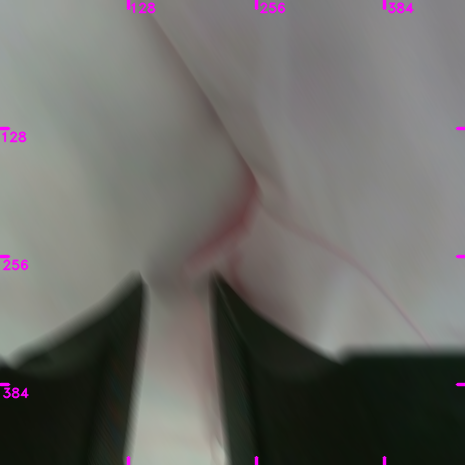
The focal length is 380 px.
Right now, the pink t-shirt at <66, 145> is 7 centimetres from the gripper tips.
